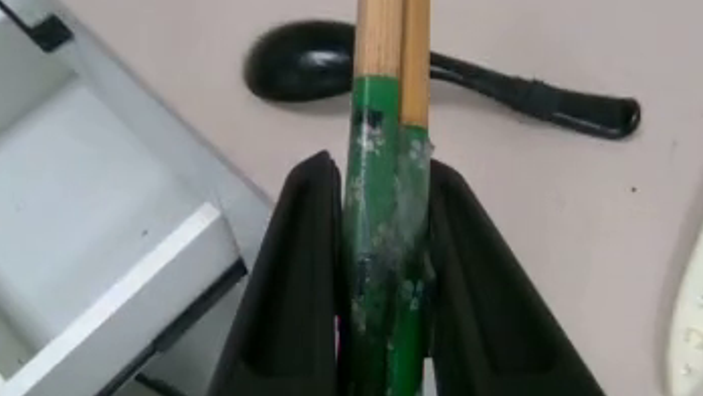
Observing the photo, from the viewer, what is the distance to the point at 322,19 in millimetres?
289

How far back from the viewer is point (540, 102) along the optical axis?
278mm

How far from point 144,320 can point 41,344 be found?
15.9 centimetres

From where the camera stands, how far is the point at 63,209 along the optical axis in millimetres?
706

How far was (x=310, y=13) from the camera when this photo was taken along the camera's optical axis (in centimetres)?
31.0

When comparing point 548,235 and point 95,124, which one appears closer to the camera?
point 548,235

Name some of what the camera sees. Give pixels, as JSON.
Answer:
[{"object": "black spoon", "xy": [439, 69]}]

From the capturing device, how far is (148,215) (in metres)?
0.702

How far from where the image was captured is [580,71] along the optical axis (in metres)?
0.302

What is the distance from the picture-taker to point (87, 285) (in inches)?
26.68

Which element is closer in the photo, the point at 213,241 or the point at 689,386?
the point at 689,386

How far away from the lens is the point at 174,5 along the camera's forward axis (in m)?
0.309

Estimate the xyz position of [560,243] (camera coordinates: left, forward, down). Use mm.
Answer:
(-85, 270, 19)

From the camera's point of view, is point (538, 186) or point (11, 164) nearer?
point (538, 186)

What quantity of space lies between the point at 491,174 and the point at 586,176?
0.133 feet

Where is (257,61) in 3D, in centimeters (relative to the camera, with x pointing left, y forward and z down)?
(4.1, 28.4, -5.9)

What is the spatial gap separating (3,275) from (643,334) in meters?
0.637

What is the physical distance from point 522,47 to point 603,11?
0.046m
